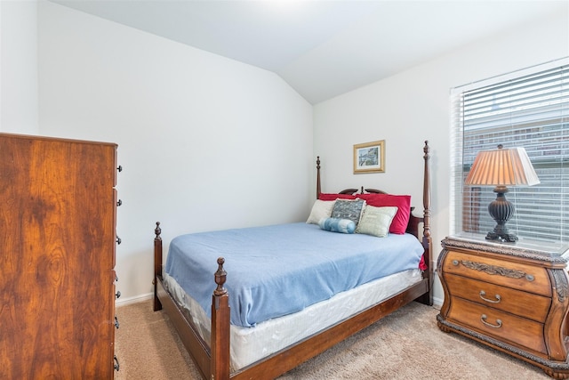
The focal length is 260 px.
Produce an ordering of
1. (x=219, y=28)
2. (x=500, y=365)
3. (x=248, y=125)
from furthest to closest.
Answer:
(x=248, y=125)
(x=219, y=28)
(x=500, y=365)

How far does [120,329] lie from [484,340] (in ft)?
9.30

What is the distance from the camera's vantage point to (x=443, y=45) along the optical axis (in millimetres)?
2549

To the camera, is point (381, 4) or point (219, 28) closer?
point (381, 4)

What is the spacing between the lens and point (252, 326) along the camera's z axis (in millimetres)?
1357

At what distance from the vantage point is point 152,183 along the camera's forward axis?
282 centimetres

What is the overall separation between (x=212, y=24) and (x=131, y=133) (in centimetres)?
141

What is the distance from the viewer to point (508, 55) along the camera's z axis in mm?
2242

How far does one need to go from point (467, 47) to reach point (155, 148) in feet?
10.8

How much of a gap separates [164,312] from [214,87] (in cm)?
257

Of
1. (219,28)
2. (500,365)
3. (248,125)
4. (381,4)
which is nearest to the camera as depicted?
(500,365)

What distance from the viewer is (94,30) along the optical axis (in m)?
2.55

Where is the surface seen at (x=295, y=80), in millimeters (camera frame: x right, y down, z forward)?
(161, -1586, 3803)

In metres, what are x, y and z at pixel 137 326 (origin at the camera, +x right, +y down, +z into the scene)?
(-1.25, 1.16, 2.23)

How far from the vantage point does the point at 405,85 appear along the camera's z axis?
297 centimetres

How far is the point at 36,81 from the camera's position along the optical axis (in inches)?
89.4

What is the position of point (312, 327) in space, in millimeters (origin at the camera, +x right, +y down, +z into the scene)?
(173, 849, 1616)

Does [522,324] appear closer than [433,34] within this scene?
Yes

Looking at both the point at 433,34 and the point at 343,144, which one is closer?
the point at 433,34

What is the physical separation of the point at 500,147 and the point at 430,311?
1590 mm

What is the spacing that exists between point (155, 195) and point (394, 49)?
2.98 m

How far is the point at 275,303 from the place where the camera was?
4.70ft

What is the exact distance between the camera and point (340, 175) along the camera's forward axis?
375cm
